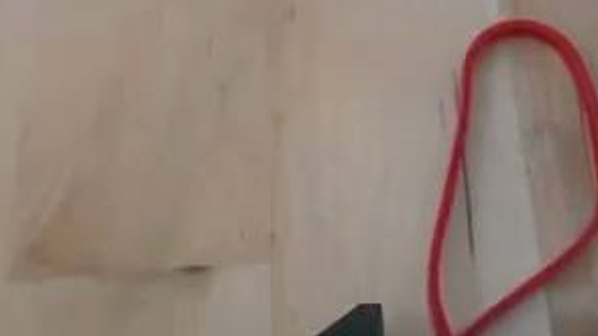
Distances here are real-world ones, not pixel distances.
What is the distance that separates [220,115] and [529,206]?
58 mm

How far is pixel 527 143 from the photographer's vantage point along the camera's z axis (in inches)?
4.57

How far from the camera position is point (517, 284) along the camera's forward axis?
0.349 feet

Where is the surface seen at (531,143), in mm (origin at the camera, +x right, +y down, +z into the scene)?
(43, -5, 116)

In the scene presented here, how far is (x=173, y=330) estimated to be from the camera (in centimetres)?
11.1

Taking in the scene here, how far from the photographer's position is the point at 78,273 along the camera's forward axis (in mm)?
116

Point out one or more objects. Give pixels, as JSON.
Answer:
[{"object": "long red rubber band", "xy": [483, 235]}]

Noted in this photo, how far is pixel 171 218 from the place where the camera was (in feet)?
0.39

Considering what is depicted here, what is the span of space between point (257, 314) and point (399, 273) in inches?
0.96

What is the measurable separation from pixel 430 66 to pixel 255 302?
54 millimetres

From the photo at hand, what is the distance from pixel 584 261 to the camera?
4.18 inches

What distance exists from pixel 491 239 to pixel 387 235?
18 mm

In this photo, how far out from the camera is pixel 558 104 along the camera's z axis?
0.12 metres

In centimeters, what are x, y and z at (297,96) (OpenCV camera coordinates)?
(0.0, -1.3, 12.5)

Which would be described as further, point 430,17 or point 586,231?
point 430,17

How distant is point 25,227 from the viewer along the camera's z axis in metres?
0.12
